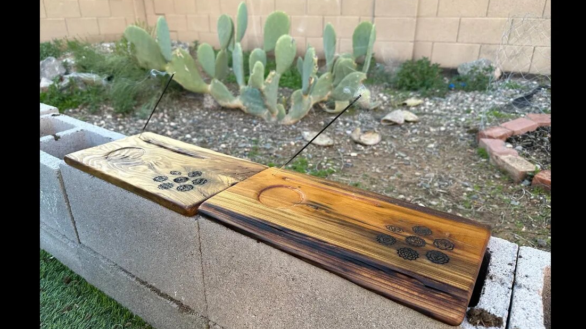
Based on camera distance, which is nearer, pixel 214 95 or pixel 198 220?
pixel 198 220

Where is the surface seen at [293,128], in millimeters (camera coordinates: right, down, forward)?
(4, -271, 2890)

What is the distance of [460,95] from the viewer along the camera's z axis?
3.40 meters

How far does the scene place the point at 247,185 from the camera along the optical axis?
109cm

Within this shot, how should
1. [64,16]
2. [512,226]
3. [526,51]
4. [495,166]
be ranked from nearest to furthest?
[512,226], [495,166], [526,51], [64,16]

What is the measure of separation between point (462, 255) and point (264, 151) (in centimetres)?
184

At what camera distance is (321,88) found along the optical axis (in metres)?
2.91

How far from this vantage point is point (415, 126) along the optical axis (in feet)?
9.39

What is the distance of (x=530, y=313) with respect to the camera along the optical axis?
0.71 meters

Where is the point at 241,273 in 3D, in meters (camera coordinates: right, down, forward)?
(-0.13, 0.28, 0.97)

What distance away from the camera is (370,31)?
10.8 ft

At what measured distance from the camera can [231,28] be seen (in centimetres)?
311

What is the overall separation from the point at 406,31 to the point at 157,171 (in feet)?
11.3

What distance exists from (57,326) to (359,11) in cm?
380

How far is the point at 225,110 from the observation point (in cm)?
326

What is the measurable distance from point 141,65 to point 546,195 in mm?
3152

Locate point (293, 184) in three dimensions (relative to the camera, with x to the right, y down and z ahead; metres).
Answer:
(0.00, 0.06, 1.10)

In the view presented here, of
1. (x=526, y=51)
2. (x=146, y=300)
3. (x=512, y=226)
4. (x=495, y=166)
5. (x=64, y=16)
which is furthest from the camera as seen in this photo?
(x=64, y=16)

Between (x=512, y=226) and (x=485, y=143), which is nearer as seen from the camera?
(x=512, y=226)

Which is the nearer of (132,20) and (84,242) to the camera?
(84,242)

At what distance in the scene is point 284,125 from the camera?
2.94 m

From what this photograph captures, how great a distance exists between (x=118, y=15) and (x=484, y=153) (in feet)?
16.3

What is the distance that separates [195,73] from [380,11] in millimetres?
2052
